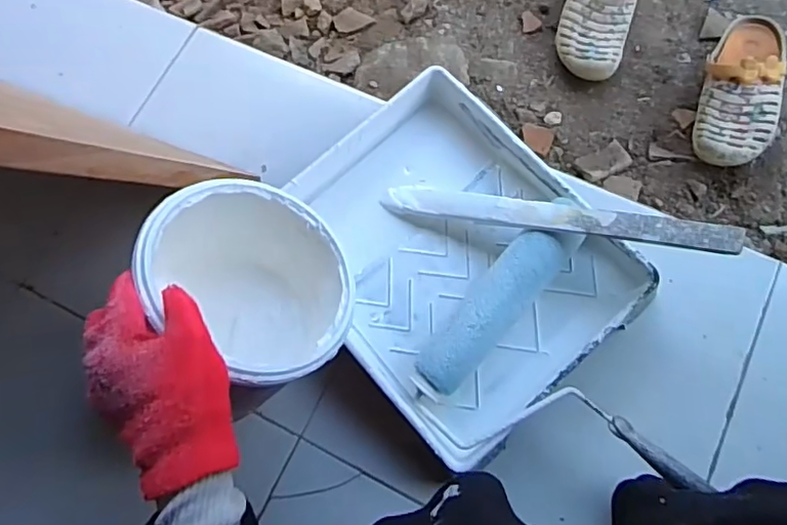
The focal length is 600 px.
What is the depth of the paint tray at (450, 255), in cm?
65.2
